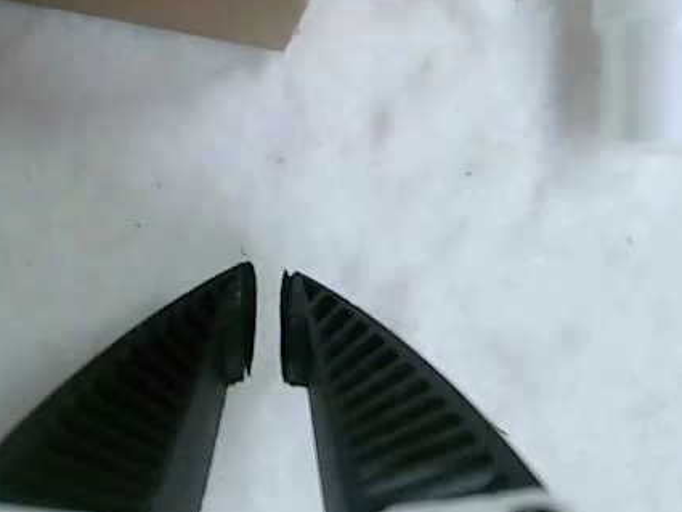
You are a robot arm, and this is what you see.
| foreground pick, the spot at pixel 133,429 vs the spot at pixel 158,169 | the spot at pixel 133,429 |
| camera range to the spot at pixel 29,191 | 137 mm |
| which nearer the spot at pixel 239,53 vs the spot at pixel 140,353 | the spot at pixel 140,353 |
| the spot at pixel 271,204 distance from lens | 144 mm |
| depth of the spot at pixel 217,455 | 142 mm |
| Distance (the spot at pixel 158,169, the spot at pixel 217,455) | 57 mm |
